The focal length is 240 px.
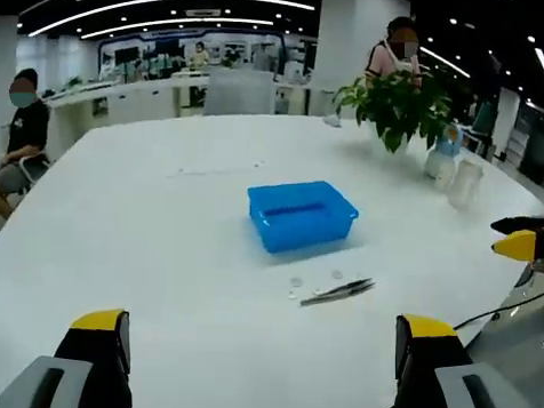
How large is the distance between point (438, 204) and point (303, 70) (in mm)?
2774

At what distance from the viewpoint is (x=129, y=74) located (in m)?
3.51

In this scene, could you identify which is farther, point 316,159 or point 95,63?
point 95,63

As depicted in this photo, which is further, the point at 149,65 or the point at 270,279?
the point at 149,65

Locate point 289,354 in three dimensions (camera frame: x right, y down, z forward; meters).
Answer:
(0.022, 0.177, 0.244)

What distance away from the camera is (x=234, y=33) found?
160.54 inches

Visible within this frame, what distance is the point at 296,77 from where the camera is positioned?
2791 millimetres

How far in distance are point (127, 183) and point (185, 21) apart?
16.275ft

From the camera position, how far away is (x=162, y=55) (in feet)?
12.31

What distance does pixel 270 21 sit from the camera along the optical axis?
406.8 centimetres

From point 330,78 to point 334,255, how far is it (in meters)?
2.95

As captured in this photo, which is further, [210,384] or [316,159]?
[316,159]

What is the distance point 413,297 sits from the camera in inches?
12.42

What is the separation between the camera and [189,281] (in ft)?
1.04

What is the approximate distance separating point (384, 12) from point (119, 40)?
4.83m

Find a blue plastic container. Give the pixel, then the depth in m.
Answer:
(302, 215), 0.468 m

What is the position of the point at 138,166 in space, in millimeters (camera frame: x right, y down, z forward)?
(-363, -101, 585)

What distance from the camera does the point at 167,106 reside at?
2135mm
